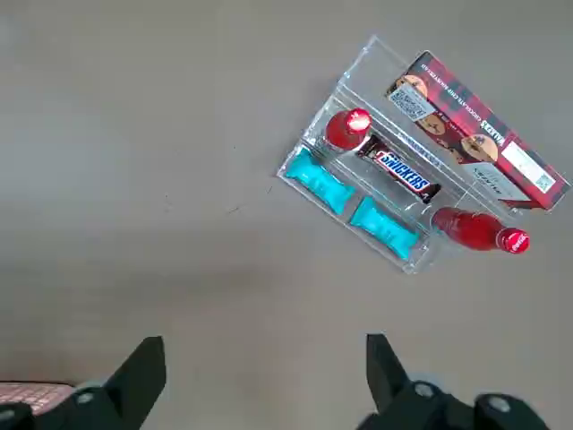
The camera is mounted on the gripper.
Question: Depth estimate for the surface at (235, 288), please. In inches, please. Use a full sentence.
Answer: The surface at (235, 288) sits 26.0 in from the camera.

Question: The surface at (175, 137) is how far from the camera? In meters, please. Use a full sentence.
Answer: The surface at (175, 137) is at a depth of 0.627 m.

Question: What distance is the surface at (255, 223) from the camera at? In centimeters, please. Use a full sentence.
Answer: The surface at (255, 223) sits 64.5 cm from the camera.

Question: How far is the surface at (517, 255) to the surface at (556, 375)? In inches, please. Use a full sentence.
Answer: Measured in 3D, the distance from the surface at (517, 255) to the surface at (556, 375) is 10.1 in.

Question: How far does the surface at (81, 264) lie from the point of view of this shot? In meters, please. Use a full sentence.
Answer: The surface at (81, 264) sits 0.655 m from the camera.

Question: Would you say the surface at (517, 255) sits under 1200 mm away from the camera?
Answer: yes

